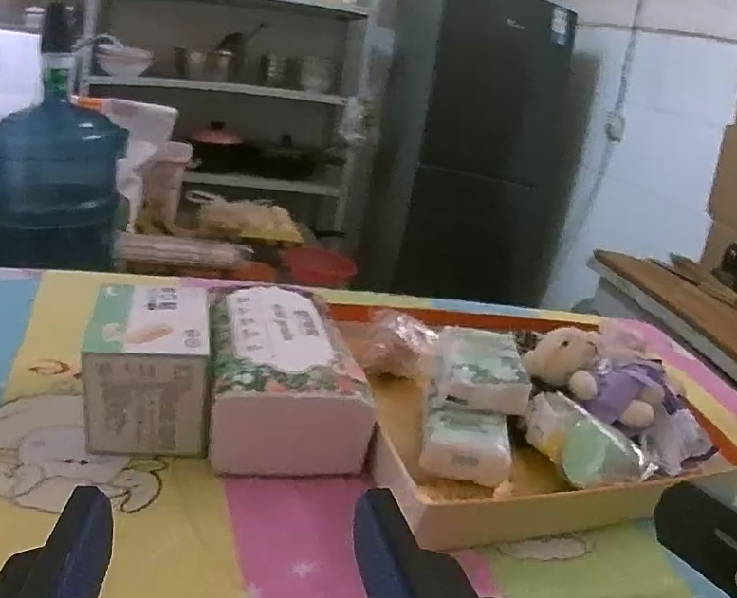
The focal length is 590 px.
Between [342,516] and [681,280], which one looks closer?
[342,516]

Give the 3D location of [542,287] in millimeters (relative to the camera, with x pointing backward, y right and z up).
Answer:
(-2416, 741, 57)

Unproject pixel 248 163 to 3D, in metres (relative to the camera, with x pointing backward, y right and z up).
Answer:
(-2.094, -0.429, 0.505)

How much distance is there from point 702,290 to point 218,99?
5.938 feet

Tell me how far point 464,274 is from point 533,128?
626mm

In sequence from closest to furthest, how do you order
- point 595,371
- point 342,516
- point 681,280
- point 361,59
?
1. point 342,516
2. point 595,371
3. point 681,280
4. point 361,59

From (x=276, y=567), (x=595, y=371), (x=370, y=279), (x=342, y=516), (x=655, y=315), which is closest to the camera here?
(x=276, y=567)

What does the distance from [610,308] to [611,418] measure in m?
1.086

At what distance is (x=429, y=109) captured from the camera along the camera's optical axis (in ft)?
6.453

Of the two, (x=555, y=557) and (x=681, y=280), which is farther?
(x=681, y=280)

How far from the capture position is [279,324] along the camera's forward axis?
1.119ft

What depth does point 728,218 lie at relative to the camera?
1536mm

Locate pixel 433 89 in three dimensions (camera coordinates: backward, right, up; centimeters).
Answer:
(-194.2, 25.0, 72.1)

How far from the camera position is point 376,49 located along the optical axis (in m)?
2.284

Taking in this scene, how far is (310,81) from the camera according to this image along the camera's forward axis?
2219 mm

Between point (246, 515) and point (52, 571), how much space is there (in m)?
0.203

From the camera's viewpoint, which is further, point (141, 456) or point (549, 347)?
point (549, 347)

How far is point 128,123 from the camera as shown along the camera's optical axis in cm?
130.8

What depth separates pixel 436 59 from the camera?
1.904 metres

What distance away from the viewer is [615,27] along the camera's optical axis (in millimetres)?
2001

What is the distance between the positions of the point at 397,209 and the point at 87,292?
1.769 meters

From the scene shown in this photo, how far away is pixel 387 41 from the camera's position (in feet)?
7.499

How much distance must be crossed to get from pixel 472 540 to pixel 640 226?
1939 millimetres
